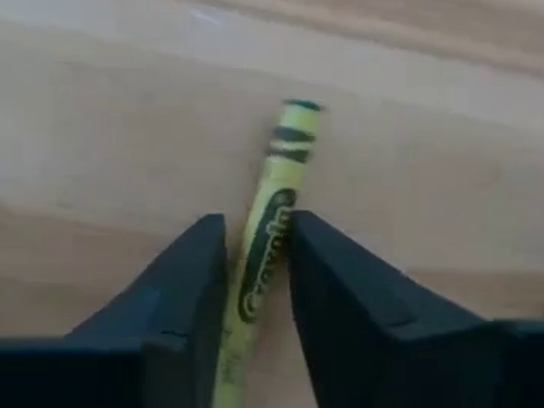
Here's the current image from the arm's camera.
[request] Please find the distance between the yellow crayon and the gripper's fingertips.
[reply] ~0.7 inches
